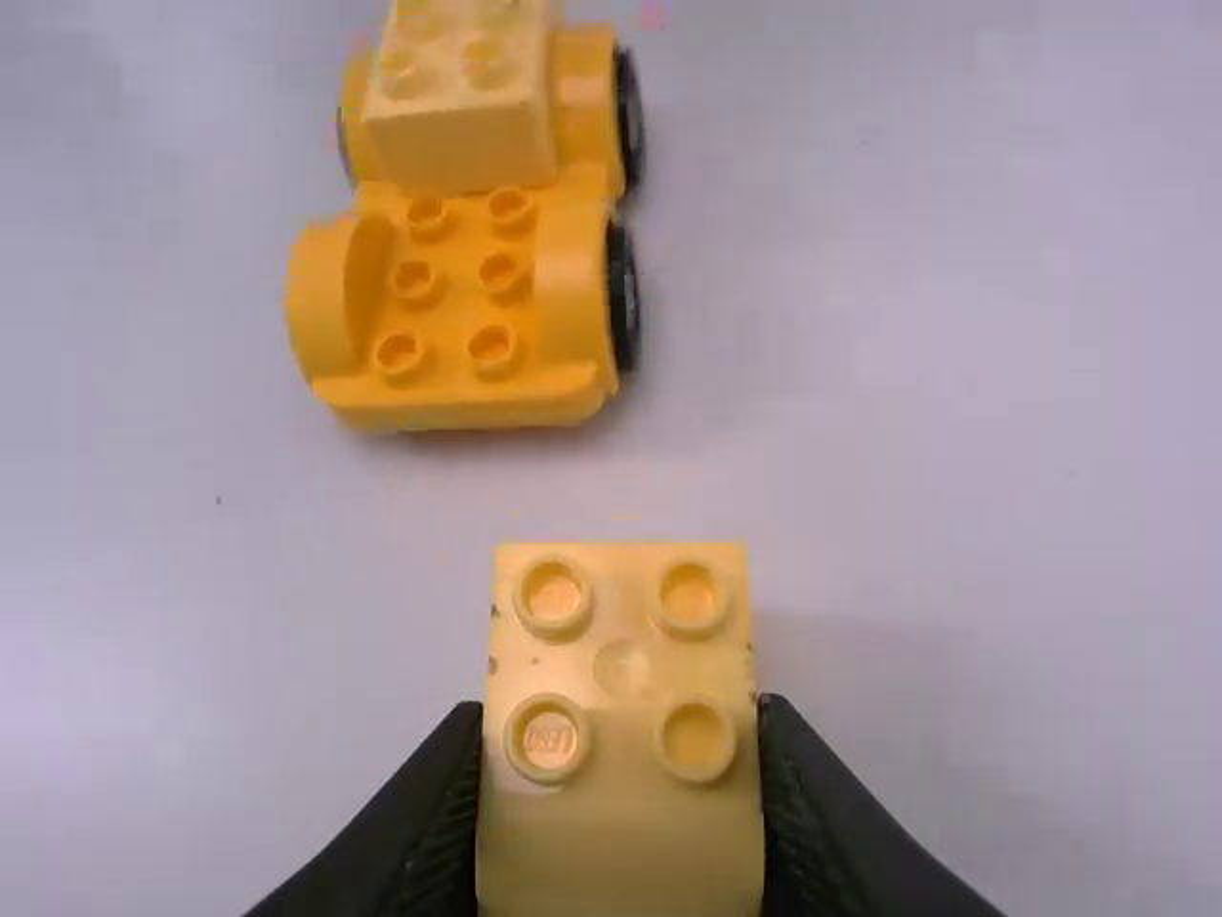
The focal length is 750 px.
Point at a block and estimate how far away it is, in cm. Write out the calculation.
Location: (621, 755)
Edges: (484, 730), (755, 730)
Size in the image = 755 - 484 = 271 px
Actual size ≈ 3.1 cm
Distance from the camera = focal length · actual size / size in the image = 750 · 3.1 / 271 = 8.6 cm
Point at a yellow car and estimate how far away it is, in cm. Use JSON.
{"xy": [468, 300], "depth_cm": 13.2}
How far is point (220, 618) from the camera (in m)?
0.134
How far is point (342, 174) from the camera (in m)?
0.182
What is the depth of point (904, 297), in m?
0.145
